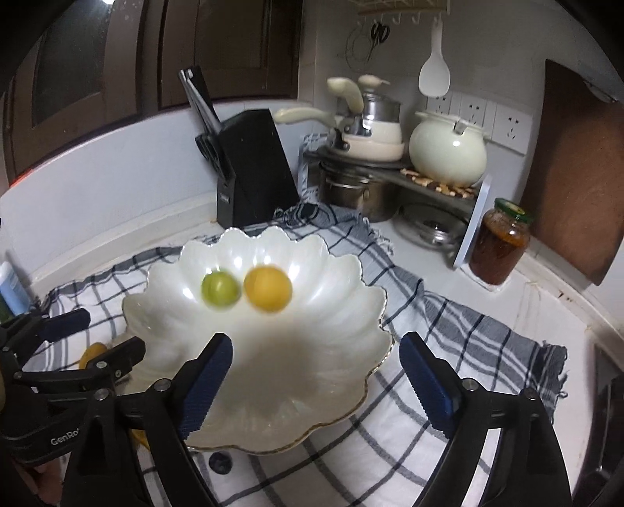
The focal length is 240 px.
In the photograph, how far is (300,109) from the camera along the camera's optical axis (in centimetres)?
33.1

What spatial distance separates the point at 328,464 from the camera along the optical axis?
161 mm

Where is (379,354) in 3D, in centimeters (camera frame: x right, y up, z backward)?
(5.5, -7.4, -19.1)

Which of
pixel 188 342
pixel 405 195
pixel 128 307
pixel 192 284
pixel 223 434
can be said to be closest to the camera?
pixel 223 434

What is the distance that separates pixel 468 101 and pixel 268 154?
0.45 m

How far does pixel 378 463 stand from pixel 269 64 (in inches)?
29.82

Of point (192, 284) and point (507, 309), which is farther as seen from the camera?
point (507, 309)

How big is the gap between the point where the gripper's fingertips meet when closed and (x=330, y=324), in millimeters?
152

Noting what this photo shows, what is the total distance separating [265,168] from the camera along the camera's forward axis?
0.41m

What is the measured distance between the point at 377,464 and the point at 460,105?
0.64 m

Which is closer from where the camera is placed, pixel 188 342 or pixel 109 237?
pixel 188 342

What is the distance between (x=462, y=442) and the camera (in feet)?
0.14

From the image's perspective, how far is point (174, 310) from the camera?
265 millimetres

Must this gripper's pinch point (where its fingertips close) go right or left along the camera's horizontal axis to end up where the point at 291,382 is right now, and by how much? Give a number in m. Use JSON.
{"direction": "left", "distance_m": 0.025}

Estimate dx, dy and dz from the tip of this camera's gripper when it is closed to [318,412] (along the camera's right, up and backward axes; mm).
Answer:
(2, -85, -48)

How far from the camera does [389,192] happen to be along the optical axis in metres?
0.48

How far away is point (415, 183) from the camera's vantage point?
1.231ft

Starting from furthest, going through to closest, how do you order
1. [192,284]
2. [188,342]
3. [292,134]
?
[292,134] → [192,284] → [188,342]

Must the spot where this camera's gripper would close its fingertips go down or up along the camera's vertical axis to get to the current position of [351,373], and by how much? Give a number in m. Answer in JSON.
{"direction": "down", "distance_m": 0.062}

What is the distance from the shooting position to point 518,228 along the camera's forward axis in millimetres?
291

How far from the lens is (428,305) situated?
1.003 ft

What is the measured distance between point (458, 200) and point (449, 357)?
24.9cm

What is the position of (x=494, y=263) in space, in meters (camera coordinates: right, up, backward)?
(0.315, 0.009, -0.339)

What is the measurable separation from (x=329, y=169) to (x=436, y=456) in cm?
51.7

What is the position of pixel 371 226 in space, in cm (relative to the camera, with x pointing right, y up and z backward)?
(11.3, 8.4, -47.7)

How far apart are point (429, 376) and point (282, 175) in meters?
0.44

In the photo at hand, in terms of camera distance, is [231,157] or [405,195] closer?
[231,157]
